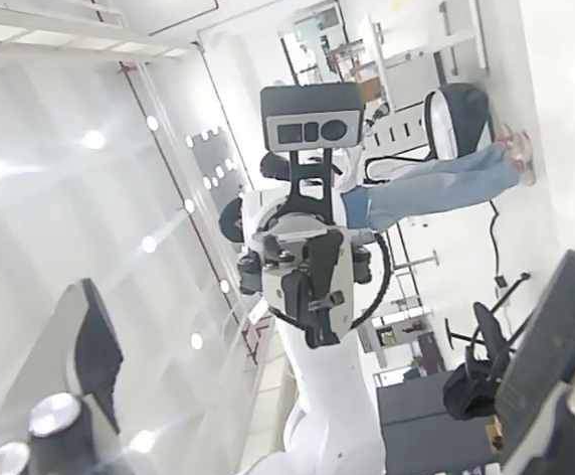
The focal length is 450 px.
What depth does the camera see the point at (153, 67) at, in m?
About 6.750 metres
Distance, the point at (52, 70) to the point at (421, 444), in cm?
About 563.8 centimetres
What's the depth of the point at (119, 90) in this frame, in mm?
About 6353 millimetres
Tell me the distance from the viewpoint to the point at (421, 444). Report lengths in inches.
About 147.5 inches
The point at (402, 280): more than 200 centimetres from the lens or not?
Yes
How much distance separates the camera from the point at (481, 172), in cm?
About 248.5 centimetres
